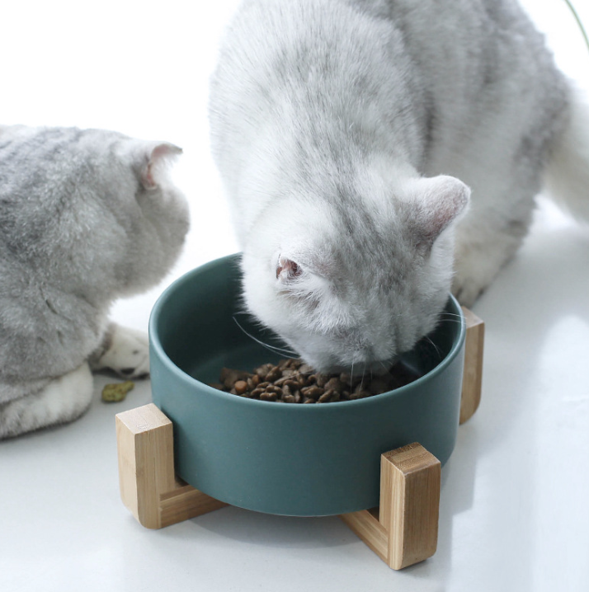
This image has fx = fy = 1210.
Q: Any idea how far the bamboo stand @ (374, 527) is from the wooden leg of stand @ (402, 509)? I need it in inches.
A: 1.4 inches
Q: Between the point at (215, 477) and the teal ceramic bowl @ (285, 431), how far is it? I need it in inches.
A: 1.9 inches
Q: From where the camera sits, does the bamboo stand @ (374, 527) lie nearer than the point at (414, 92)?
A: yes
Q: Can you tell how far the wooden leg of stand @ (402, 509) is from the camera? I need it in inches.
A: 22.0 inches
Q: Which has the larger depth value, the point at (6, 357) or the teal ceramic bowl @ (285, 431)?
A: the point at (6, 357)
